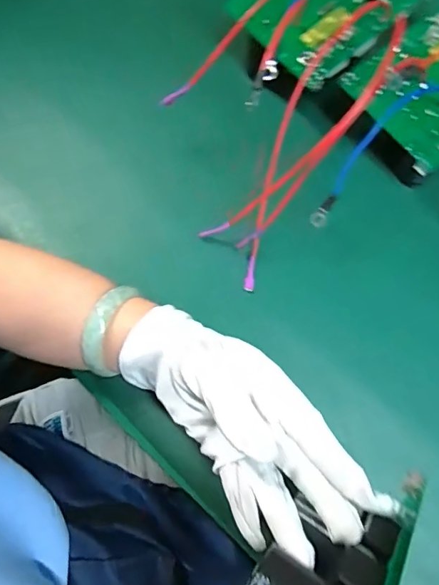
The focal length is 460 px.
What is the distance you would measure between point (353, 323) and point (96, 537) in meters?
0.298

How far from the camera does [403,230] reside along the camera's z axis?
420 millimetres

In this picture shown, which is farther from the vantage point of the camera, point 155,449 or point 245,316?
point 245,316

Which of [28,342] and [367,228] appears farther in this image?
[367,228]

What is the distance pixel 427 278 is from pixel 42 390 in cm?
42.0

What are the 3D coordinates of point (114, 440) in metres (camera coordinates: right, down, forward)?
(-0.104, 0.146, 0.454)

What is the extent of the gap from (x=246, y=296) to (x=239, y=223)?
6.8cm

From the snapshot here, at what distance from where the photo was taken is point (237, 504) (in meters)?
0.254

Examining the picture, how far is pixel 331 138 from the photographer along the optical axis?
345 millimetres

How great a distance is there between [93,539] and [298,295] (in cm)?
28.2

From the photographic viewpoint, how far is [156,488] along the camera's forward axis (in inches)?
17.96

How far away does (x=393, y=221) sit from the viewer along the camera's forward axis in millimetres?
419

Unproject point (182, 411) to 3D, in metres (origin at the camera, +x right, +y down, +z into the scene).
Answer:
(-0.024, 0.079, 0.303)

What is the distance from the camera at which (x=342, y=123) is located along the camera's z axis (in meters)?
0.339

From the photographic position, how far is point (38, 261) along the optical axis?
13.48 inches

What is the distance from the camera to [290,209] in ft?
1.340

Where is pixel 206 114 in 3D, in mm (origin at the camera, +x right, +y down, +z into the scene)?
(-13, -184, 477)

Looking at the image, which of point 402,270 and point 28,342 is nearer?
point 28,342

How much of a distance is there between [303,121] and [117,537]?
41.8 centimetres

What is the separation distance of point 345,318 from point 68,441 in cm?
29.3

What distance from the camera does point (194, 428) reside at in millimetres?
304
